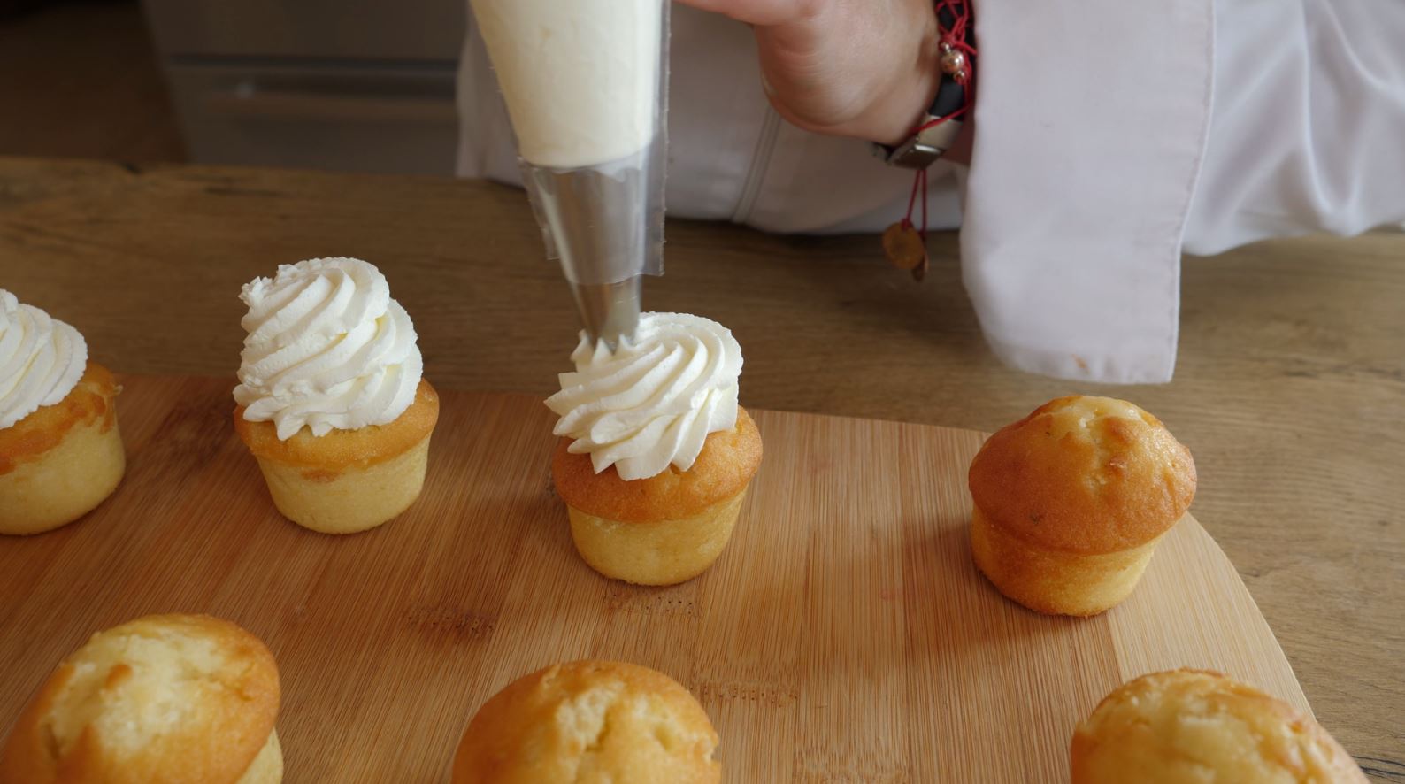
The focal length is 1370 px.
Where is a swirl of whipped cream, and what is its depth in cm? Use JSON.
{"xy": [651, 395], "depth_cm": 37.7}
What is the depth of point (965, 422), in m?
0.45
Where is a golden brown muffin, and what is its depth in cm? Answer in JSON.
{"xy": [1075, 503], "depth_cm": 37.0}
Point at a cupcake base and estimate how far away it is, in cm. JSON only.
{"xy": [1055, 572], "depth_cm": 37.6}
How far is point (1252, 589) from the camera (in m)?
0.39
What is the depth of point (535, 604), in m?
0.39
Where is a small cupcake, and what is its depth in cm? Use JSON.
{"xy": [333, 394], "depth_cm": 39.2}
